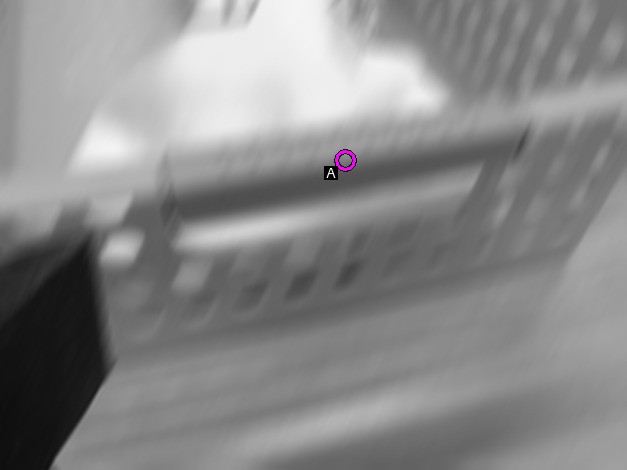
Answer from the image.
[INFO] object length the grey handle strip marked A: 3.1 inches
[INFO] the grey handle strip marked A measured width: 0.6 inches
